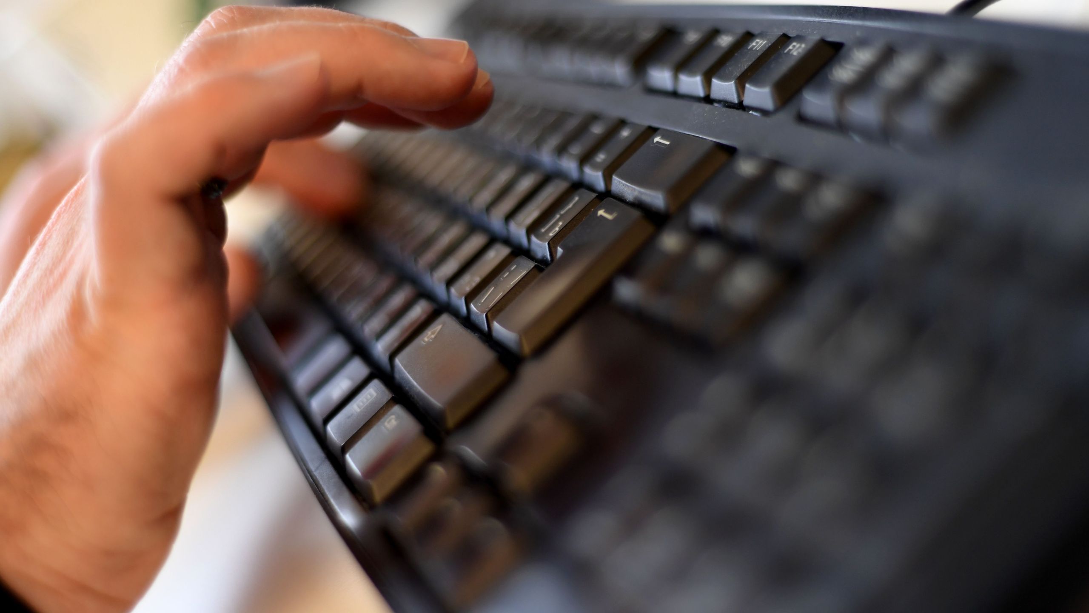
- At what distance from the camera does the keycap @ x=572, y=275 appear?
[a] 0.147 m
[b] 0.220 m
- [a] 0.147 m
